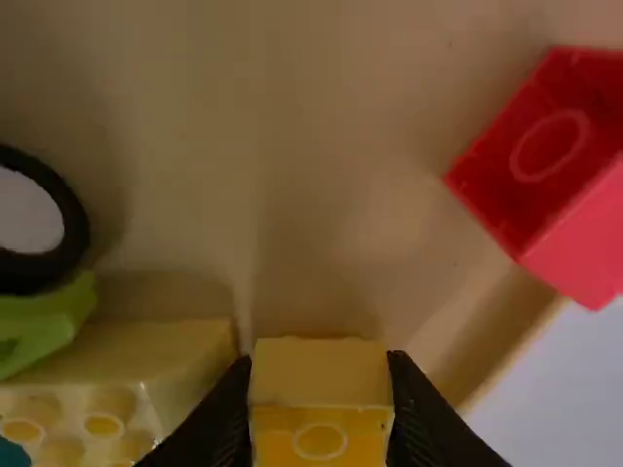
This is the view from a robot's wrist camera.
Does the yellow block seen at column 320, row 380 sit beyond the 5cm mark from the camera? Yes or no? Yes
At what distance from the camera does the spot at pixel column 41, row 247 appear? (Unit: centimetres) 8.0cm
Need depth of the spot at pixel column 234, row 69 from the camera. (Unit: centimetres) 6.7cm
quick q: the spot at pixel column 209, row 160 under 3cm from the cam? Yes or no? No
